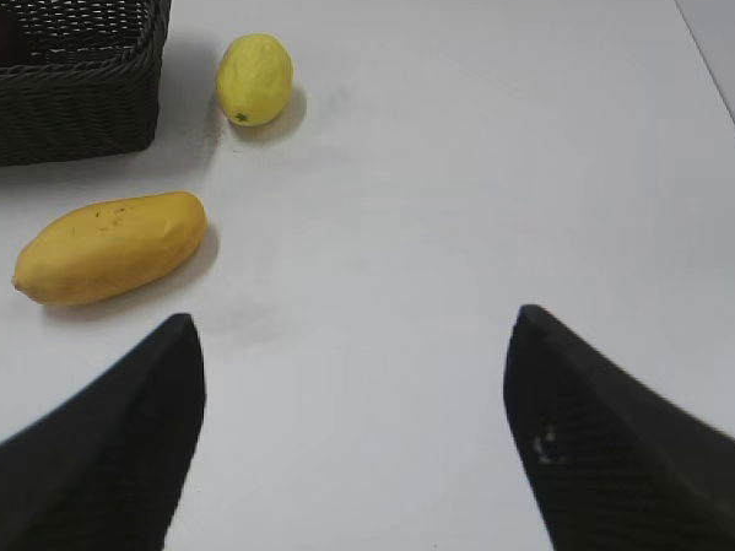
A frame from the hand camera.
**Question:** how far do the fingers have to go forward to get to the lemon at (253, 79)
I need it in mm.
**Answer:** 373

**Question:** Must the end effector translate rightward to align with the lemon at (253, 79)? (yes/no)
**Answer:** No

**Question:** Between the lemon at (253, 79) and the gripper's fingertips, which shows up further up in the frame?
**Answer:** The lemon at (253, 79)

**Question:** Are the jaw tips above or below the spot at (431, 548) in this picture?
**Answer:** Above

